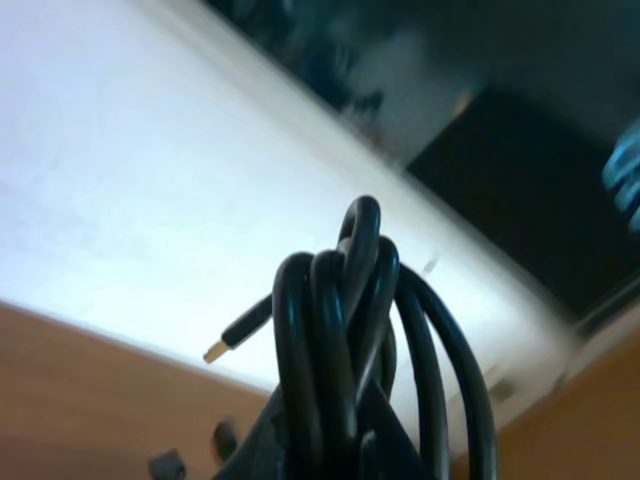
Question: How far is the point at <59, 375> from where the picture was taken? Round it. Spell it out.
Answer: Forty-nine centimetres.

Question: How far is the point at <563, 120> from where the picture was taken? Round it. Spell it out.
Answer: Fifty-eight centimetres.

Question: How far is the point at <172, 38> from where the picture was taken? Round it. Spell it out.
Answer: Thirty-eight centimetres.

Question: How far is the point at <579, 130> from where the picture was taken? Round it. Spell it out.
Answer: Sixty centimetres.

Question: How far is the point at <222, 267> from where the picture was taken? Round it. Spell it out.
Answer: Fifty-four centimetres.

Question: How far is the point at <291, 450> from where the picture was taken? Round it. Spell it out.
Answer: Six centimetres.

